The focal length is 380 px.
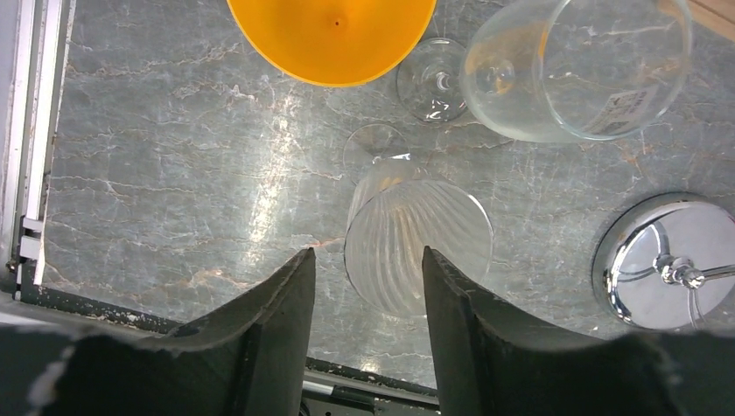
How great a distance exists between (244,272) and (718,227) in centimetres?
45.3

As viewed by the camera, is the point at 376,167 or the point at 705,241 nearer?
the point at 376,167

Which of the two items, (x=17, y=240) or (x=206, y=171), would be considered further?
(x=17, y=240)

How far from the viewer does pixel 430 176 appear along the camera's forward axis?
0.340m

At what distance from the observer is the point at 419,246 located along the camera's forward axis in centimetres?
14.0

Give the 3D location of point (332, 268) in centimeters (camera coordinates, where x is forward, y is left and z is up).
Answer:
(36.0, 3.3, -5.8)

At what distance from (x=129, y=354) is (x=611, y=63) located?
0.138 meters

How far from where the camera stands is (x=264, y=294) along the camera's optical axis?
0.322ft

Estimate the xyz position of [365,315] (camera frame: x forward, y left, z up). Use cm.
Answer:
(37.7, 0.2, -10.7)

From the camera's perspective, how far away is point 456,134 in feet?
1.083

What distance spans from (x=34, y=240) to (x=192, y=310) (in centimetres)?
15.4

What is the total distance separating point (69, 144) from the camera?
31.3 centimetres

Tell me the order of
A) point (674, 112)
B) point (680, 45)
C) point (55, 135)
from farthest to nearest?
point (674, 112) → point (55, 135) → point (680, 45)

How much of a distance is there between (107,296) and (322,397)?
0.761 ft

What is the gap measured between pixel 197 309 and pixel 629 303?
428 millimetres

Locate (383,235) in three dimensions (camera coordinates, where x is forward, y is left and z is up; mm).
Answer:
(139, -6, -10)

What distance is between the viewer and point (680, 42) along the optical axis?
109 mm

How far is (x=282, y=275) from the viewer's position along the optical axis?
11.4 cm

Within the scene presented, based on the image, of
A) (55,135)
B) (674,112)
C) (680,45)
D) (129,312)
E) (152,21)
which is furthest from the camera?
(129,312)

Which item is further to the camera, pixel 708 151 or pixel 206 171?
pixel 708 151

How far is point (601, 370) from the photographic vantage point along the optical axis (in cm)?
3.9

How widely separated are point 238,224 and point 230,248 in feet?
0.083

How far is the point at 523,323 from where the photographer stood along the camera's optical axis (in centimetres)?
7.7
